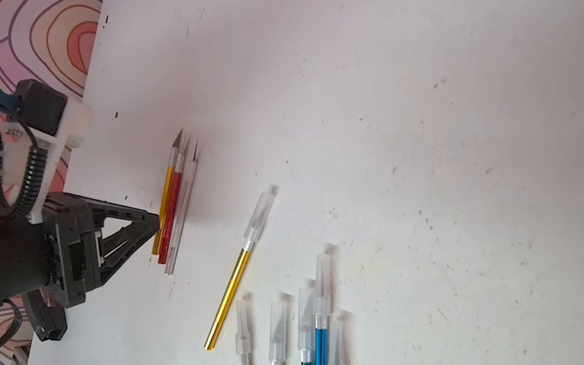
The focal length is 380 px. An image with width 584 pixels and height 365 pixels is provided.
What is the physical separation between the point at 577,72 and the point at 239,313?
10.85 inches

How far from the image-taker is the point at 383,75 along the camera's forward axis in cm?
28.3

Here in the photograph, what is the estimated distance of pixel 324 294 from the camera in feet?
0.870

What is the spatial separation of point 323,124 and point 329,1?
0.101 meters

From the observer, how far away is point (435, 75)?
25.7 cm

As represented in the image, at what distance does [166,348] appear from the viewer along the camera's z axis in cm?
37.7

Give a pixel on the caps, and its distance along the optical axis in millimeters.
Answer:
[259,217], 332 millimeters

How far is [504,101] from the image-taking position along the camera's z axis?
0.225m

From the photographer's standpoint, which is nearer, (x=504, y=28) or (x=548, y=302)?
(x=548, y=302)

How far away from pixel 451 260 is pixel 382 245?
0.045 meters

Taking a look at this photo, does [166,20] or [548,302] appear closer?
[548,302]

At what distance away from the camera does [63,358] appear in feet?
1.732

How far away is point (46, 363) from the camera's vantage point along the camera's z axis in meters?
0.560

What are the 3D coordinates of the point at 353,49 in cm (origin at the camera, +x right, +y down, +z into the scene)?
(4.7, -9.5, 30.6)

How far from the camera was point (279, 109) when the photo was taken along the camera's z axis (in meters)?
0.345

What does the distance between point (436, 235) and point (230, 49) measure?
28.7 cm

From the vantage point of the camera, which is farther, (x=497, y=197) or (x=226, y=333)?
(x=226, y=333)

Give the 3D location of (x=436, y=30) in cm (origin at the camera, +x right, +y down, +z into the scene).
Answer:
(9.5, -9.3, 26.4)
